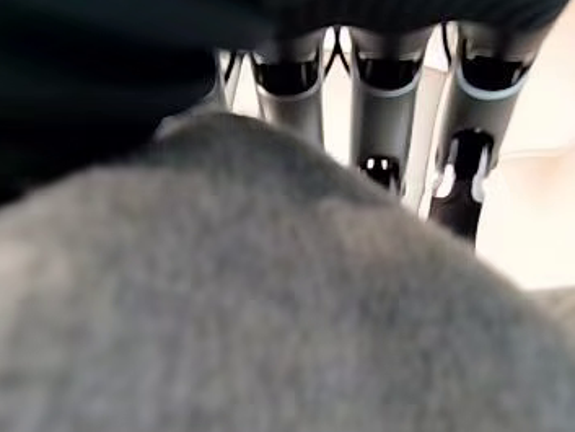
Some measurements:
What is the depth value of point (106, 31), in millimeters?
Point (106, 31) sits about 56 mm away.
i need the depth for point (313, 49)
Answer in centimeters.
Maybe 11.1 cm.
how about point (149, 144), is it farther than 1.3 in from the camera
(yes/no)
yes
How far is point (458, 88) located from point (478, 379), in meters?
Just about 0.080 m.
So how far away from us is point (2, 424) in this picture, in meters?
Point (2, 424) sits about 0.041 m away.
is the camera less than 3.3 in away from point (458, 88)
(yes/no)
no
